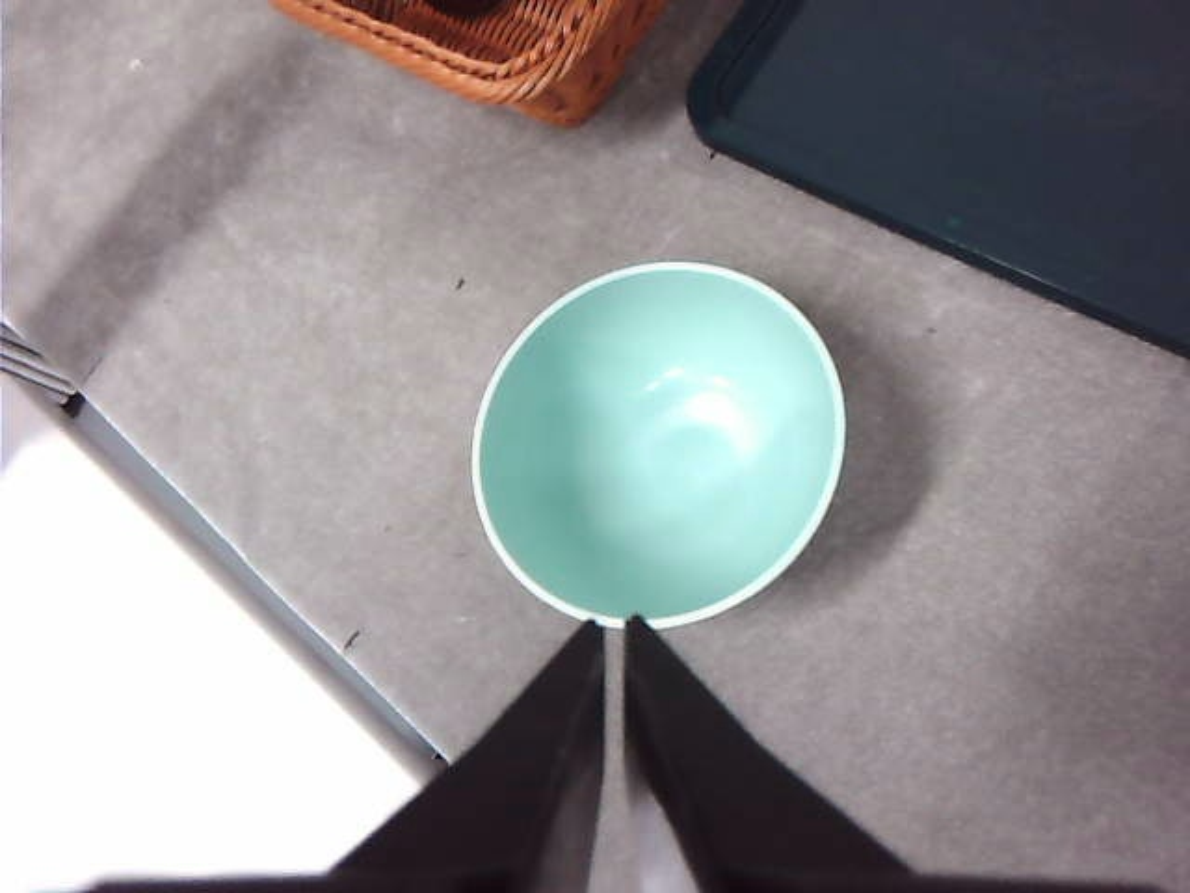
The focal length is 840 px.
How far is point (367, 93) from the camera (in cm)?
43.0
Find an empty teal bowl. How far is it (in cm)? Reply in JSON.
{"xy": [657, 439], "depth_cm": 31.4}
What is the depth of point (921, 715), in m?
0.262
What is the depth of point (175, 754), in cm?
34.8
